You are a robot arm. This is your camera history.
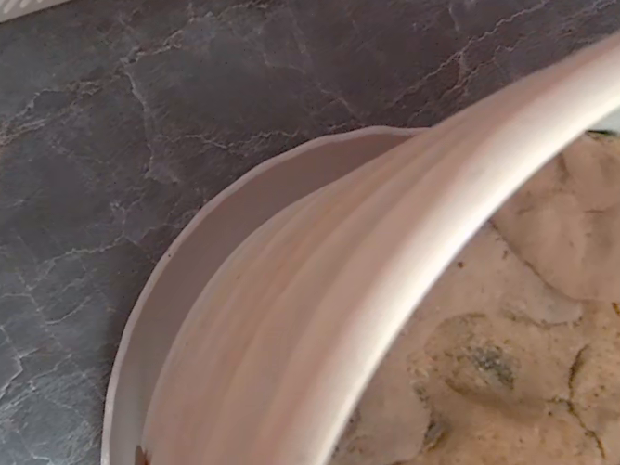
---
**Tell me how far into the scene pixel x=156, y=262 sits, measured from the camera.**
23.2 centimeters.

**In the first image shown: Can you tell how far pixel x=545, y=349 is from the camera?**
14.5 centimeters.

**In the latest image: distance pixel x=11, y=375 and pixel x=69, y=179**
7.1 centimeters.

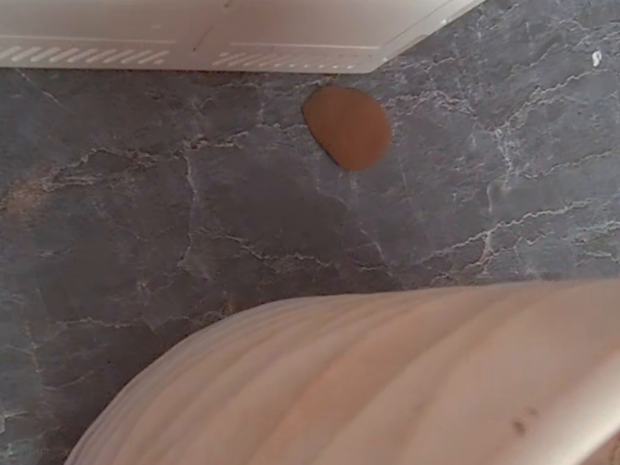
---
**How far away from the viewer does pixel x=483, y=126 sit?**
29.9 centimeters.

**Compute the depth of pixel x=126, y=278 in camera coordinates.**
22.0 centimeters.

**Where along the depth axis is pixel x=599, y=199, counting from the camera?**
32.5 centimeters.

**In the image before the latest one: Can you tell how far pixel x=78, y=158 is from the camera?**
22.5 centimeters.

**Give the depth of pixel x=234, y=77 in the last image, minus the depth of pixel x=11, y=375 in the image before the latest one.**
3.4 centimeters.

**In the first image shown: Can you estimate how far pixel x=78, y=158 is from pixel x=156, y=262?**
4.7 centimeters.

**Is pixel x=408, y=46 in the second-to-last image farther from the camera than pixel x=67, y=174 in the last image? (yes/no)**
Yes.

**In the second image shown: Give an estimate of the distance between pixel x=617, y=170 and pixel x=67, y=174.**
25.8 centimeters.

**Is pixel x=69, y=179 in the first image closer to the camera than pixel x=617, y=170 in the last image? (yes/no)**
Yes.

